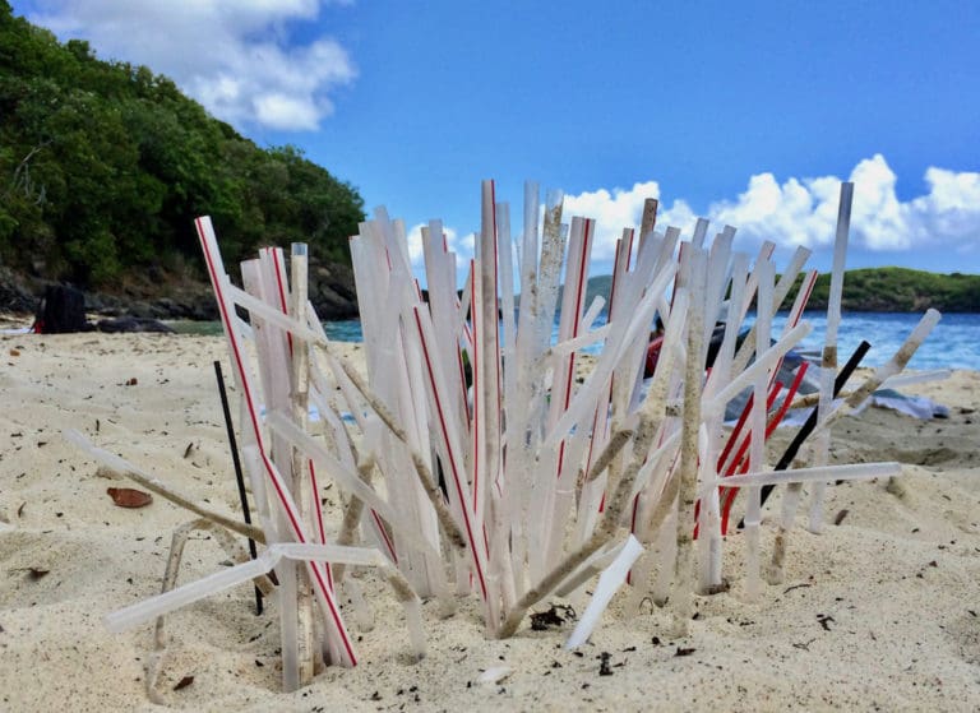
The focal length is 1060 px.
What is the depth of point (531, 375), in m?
0.448
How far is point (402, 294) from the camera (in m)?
0.445
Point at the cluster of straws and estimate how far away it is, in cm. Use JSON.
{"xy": [518, 424], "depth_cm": 44.6}
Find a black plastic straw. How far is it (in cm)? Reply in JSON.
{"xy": [237, 471], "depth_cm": 50.2}
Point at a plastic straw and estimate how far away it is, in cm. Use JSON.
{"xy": [605, 592], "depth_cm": 40.1}
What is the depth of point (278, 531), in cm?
43.5
